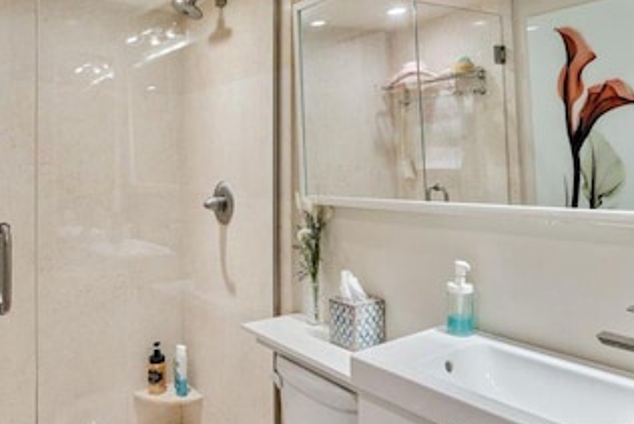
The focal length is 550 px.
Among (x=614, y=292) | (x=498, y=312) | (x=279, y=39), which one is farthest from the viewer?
(x=279, y=39)

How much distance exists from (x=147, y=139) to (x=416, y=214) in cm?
126

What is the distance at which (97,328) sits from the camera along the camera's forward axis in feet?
7.72

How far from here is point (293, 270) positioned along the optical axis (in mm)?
2148

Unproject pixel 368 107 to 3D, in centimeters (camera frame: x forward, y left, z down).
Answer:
(175, -17, -34)

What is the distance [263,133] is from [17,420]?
1.50 metres

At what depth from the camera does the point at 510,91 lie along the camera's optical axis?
134 cm

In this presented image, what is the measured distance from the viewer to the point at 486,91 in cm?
140

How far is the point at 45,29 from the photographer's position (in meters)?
2.08

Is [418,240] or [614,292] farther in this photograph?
[418,240]

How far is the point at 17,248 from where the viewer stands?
215 cm

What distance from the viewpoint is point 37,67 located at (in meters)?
2.10

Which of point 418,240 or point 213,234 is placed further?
point 213,234

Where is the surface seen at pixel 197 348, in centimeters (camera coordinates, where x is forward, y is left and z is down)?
(248, 53, 59)

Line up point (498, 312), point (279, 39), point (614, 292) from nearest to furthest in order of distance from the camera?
1. point (614, 292)
2. point (498, 312)
3. point (279, 39)

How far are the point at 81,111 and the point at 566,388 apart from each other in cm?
195

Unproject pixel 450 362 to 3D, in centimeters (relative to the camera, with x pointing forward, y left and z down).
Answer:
(133, -32, 35)

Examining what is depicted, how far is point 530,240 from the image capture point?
4.44 feet

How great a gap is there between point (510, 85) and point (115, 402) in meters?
2.05

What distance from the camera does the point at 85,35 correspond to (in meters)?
2.15

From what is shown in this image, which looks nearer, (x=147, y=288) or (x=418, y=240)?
(x=418, y=240)

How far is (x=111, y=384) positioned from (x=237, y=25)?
5.29 feet

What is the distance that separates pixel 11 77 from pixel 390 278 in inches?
64.5
